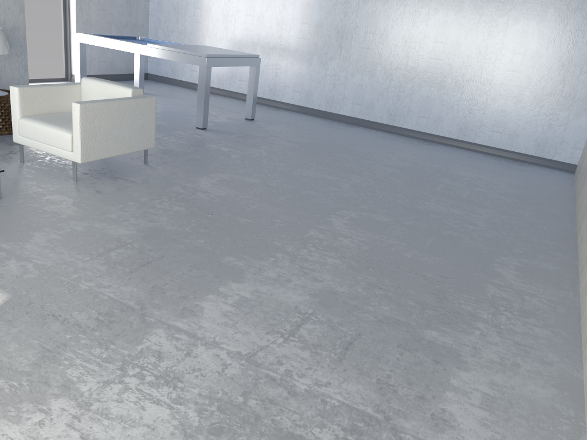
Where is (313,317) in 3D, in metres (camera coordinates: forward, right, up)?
(2.49, 0.10, -0.48)

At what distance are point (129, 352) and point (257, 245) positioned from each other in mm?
1264

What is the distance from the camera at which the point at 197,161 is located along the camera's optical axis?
4734 mm

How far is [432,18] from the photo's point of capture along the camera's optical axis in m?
6.72

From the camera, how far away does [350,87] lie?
295 inches

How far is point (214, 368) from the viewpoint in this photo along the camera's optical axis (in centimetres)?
205

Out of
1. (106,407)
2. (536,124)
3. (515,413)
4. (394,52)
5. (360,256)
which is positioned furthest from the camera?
(394,52)

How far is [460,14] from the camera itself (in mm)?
6557

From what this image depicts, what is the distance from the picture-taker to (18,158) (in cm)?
415

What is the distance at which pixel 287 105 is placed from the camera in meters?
8.03

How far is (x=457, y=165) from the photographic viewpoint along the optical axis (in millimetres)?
5987

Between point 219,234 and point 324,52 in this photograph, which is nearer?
point 219,234

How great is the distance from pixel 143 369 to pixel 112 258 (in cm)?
97

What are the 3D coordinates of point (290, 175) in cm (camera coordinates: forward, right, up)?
(473, -3, 42)

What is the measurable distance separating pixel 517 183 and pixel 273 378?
14.8 ft

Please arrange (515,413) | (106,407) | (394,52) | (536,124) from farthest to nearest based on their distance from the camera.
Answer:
(394,52) > (536,124) > (515,413) > (106,407)

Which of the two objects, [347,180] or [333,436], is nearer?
[333,436]

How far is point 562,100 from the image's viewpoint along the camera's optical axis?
629 cm

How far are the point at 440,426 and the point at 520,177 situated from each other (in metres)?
4.61

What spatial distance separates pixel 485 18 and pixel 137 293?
585 cm

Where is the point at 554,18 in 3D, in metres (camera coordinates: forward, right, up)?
(6.10, 3.12, 2.42)

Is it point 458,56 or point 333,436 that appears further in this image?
point 458,56

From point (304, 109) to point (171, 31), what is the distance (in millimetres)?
2806
